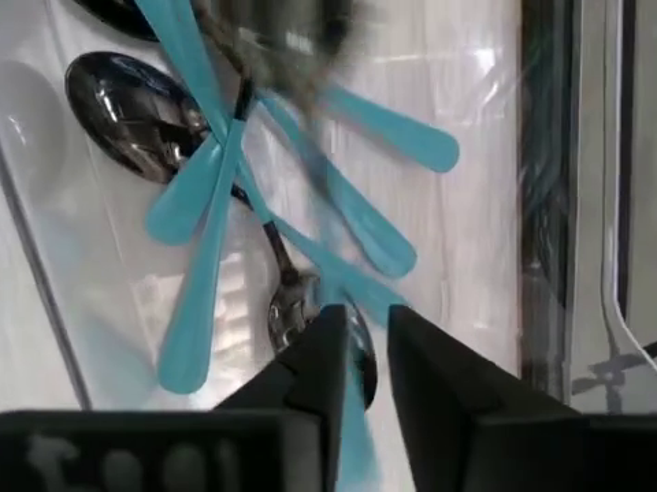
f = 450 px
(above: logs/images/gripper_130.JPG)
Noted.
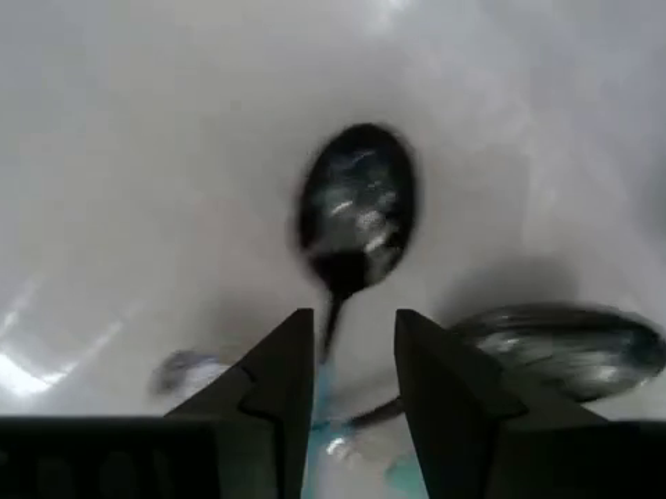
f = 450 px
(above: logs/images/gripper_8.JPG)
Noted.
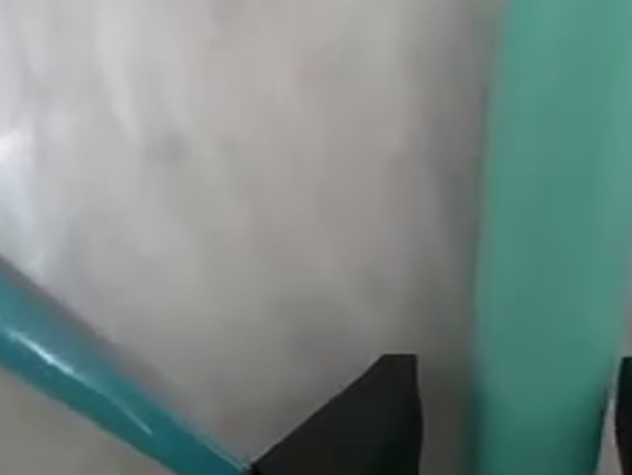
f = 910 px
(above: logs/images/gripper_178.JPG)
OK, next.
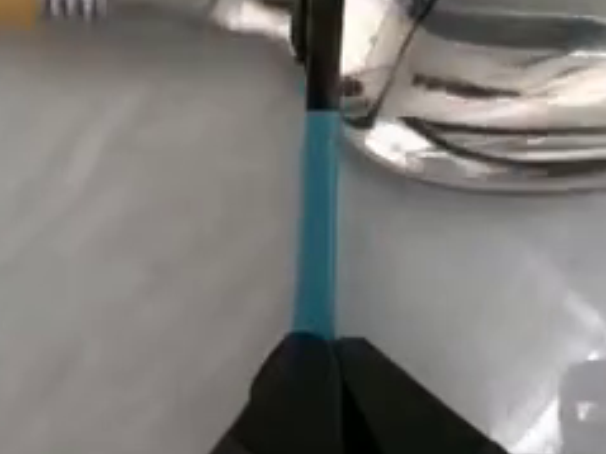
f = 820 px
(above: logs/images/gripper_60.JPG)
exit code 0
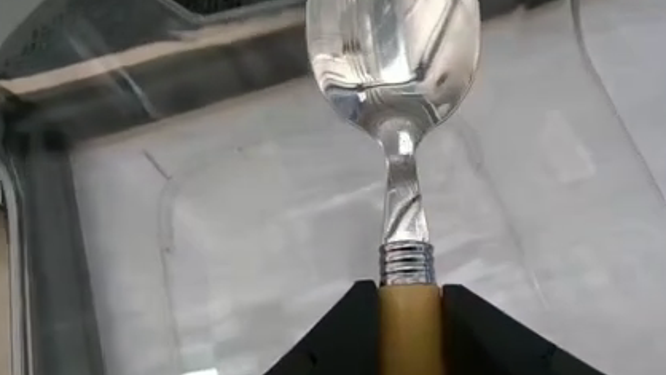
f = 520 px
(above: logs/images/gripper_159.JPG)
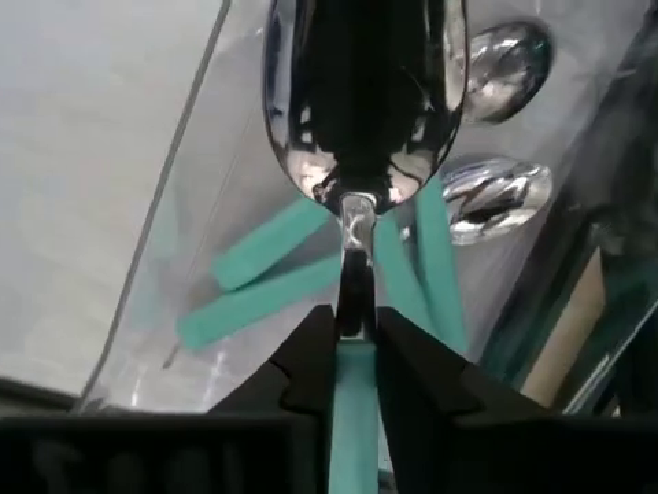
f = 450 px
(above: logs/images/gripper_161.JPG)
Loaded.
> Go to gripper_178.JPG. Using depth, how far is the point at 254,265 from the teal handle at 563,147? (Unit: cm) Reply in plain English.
Straight line: 3.7 centimeters.
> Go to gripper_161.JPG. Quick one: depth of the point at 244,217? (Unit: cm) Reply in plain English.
23.4 centimeters or so.
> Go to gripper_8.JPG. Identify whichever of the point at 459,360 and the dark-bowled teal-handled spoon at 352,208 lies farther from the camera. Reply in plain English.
Looks like the dark-bowled teal-handled spoon at 352,208.
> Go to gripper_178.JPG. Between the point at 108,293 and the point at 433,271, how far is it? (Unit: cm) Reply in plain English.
The distance is about 3.7 centimeters.
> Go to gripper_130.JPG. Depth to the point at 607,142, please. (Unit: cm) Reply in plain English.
I'd estimate 23.2 centimeters.
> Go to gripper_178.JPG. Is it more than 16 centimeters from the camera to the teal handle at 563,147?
no
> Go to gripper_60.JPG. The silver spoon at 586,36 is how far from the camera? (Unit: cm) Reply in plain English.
Around 11.1 centimeters.
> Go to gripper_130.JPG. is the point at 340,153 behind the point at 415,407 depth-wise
yes
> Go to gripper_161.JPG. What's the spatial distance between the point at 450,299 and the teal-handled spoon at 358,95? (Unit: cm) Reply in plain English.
I get 15.6 centimeters.
